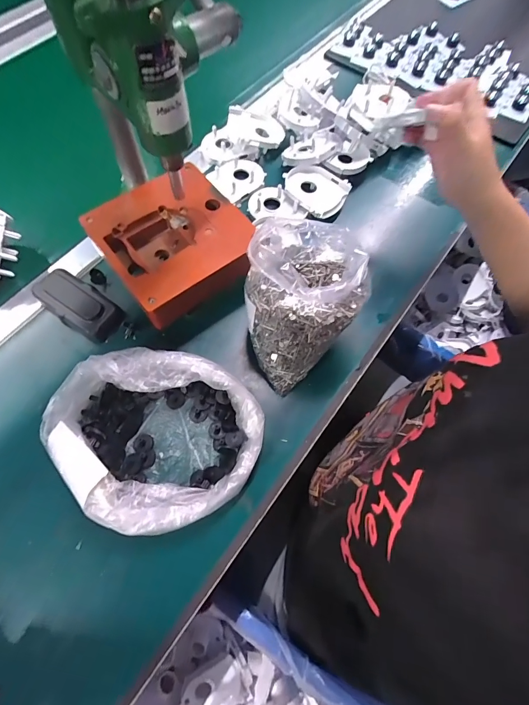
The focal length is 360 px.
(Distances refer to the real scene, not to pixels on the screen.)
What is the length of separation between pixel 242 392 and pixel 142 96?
25.4 cm

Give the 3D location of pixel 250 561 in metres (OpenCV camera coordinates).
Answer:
(-0.018, 0.276, 0.476)

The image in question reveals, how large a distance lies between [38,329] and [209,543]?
0.309 m

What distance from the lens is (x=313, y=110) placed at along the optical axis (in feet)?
1.685

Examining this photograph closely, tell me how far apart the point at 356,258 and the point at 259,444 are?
20.4cm

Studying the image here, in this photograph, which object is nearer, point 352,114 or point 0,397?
point 0,397

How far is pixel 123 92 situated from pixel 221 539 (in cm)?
38.7

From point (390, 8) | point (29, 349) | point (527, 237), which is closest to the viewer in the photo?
point (527, 237)

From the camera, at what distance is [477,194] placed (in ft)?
1.203

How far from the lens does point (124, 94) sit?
0.874 feet

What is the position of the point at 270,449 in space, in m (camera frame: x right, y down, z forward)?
(0.006, 0.101, 0.377)

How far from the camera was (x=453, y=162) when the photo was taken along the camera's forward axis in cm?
34.3

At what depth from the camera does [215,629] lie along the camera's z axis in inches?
22.23

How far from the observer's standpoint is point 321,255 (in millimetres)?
364

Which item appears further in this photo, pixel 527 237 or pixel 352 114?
pixel 352 114

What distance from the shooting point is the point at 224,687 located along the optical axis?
0.536 meters

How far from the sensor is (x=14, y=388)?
40.0 cm

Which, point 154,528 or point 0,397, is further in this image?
point 0,397

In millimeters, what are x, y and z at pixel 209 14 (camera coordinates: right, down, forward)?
(-44, -268, 286)

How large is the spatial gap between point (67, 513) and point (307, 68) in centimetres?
70.9

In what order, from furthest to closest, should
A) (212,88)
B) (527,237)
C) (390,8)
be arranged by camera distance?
(212,88), (390,8), (527,237)

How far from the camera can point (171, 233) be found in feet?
1.438

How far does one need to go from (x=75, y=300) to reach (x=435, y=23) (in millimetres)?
725
